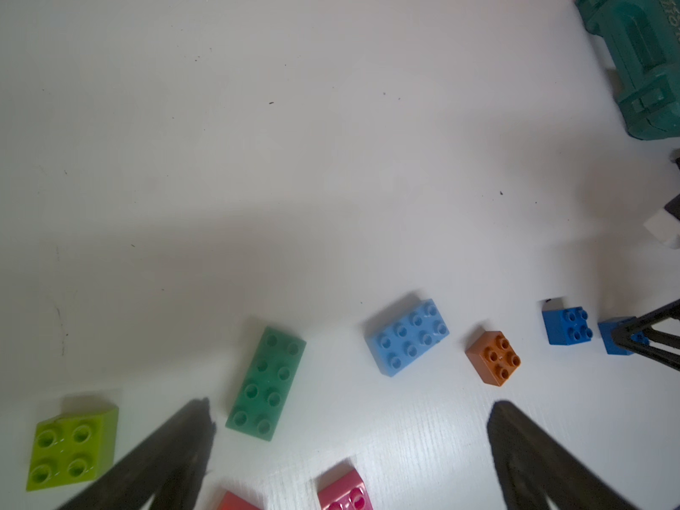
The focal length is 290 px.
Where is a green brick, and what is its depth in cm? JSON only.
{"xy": [266, 383], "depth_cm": 19.2}
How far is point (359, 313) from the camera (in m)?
0.238
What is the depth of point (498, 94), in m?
0.340
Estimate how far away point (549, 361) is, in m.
0.274
